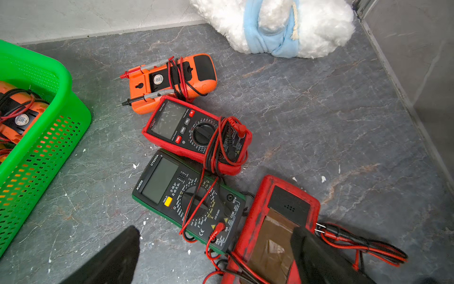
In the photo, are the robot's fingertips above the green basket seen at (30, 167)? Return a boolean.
False.
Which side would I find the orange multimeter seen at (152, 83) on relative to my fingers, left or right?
I'm going with left.
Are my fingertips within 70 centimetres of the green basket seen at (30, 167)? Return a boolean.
True
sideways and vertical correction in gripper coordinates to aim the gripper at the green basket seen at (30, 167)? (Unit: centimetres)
The sideways and vertical offset from the gripper's axis to the green basket seen at (30, 167) is 27.8 centimetres left and 4.7 centimetres down.
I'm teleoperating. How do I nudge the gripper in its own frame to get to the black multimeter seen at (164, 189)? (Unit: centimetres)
Move 8.5 centimetres left, 8.3 centimetres down and 12.6 centimetres forward.
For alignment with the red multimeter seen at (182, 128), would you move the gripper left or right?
Looks like left.
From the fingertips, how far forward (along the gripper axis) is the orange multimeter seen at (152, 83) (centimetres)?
25.6 centimetres or so.
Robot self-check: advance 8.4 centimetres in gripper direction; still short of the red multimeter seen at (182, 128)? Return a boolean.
True
